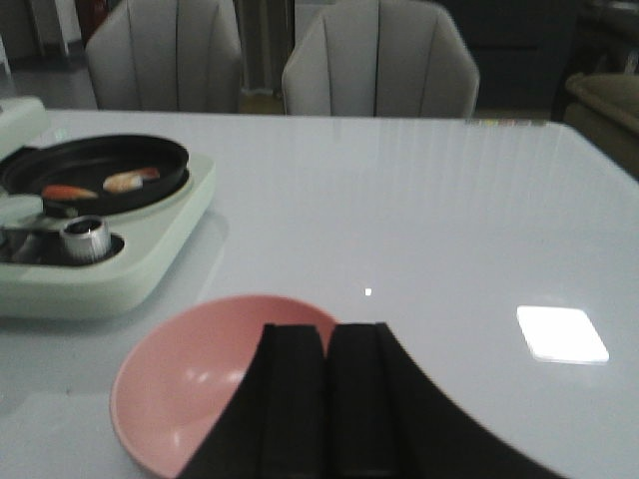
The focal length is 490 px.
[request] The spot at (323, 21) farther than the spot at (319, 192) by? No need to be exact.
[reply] 0.66m.
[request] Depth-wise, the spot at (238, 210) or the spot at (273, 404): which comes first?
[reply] The spot at (273, 404).
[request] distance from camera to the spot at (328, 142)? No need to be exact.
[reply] 0.80m.
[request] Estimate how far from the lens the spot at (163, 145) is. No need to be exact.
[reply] 0.54m.
